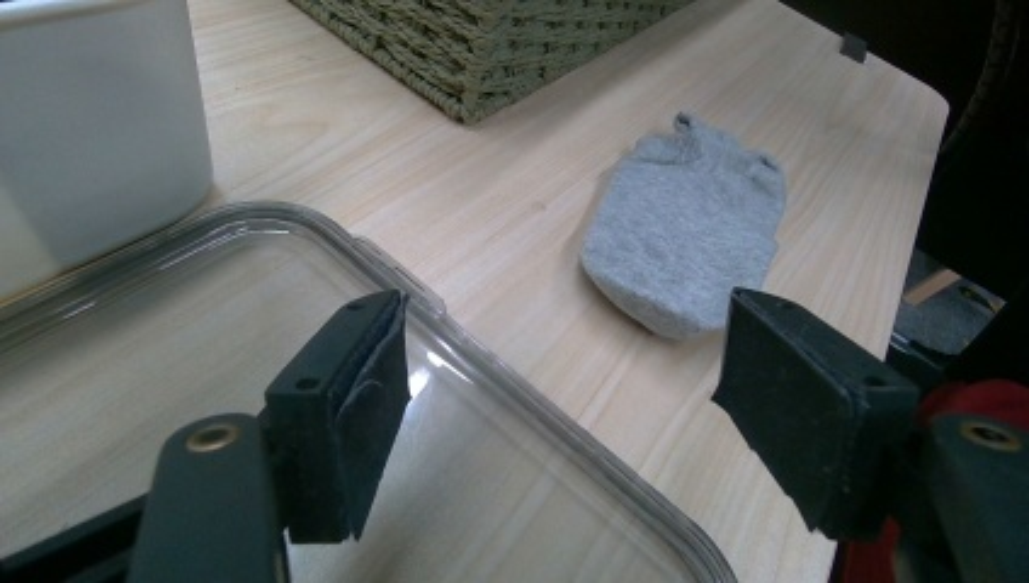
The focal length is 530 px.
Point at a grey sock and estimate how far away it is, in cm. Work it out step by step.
Pixel: (680, 236)
Opposite edges: (609, 192), (766, 271)
Size in the image = √((766 - 609)² + (271 - 192)²) = 176 px
Physical size ≈ 7.2 cm
Distance = focal length · physical size / size in the image = 530 · 7.2 / 176 = 21.7 cm
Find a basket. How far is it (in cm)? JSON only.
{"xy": [474, 52], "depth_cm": 21.0}
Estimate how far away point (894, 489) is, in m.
0.068
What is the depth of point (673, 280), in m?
0.207
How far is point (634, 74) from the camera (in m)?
0.306
